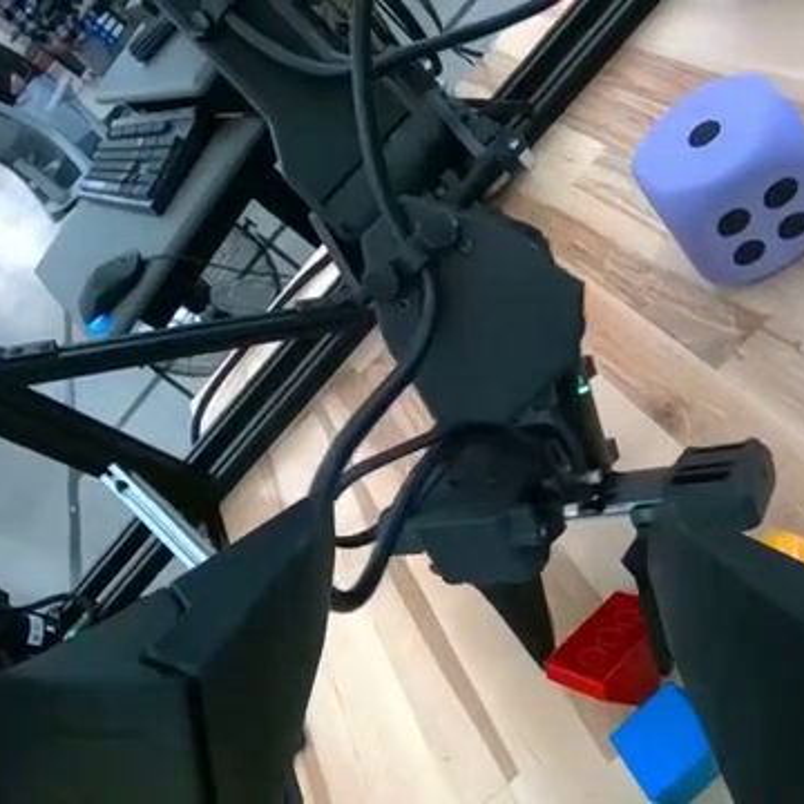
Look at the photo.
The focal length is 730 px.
Which way should I slide the picture under the crop box to centre the purple die seen at (733,177), left or right? Left
Would shifting the gripper to the right, as the camera sees it, shrink its sideways misalignment with the purple die seen at (733,177)? Yes
